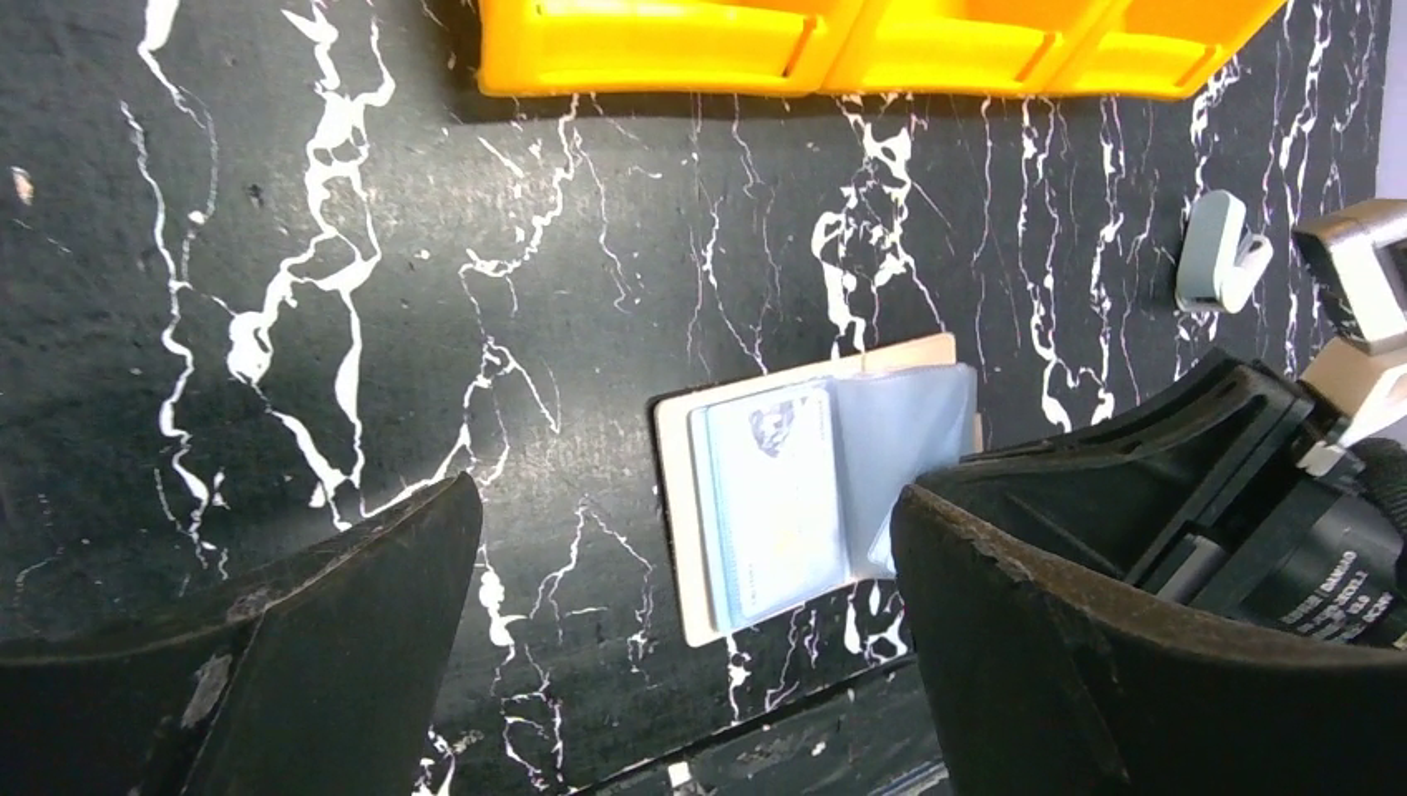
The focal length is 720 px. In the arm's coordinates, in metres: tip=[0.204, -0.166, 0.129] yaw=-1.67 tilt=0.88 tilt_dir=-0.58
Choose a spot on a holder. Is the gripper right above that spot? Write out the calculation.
Holder: at (780, 499)
Spot straight below the gripper: (518, 419)
Gap right in the picture ≈ 0.104 m
Gap up in the picture ≈ -0.040 m
Picture right, in the arm's axes = (cos(yaw), sin(yaw)) = (cos(-1.67), sin(-1.67)) = (-0.099, -0.995)
Picture up, in the arm's axes = (-sin(yaw), cos(yaw)) = (0.995, -0.099)
Move = gap right × picture right + gap up × picture up = 0.104 × (-0.099, -0.995) + (-0.040) × (0.995, -0.099) = (-0.050, -0.100) m
Target = tip + move = (0.204, -0.166) + (-0.050, -0.100) = (0.154, -0.266) m
Distance to move = √((-0.050)² + (-0.100)²) = 0.112 m
Lined up (within 0.02 m)? 0.112 ≥ 0.02, so no
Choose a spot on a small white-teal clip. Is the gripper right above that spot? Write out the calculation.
Small white-teal clip: at (1217, 252)
Spot straight below the gripper: (518, 419)
Gap right in the picture ≈ 0.404 m
Gap up in the picture ≈ 0.072 m
Picture right, in the arm's axes = (cos(yaw), sin(yaw)) = (cos(-1.67), sin(-1.67)) = (-0.099, -0.995)
Picture up, in the arm's axes = (-sin(yaw), cos(yaw)) = (0.995, -0.099)
Move = gap right × picture right + gap up × picture up = 0.404 × (-0.099, -0.995) + 0.072 × (0.995, -0.099) = (0.032, -0.409) m
Target = tip + move = (0.204, -0.166) + (0.032, -0.409) = (0.236, -0.575) m
Distance to move = √(0.032² + (-0.409)²) = 0.410 m
Lined up (within 0.02 m)? 0.410 ≥ 0.02, so no
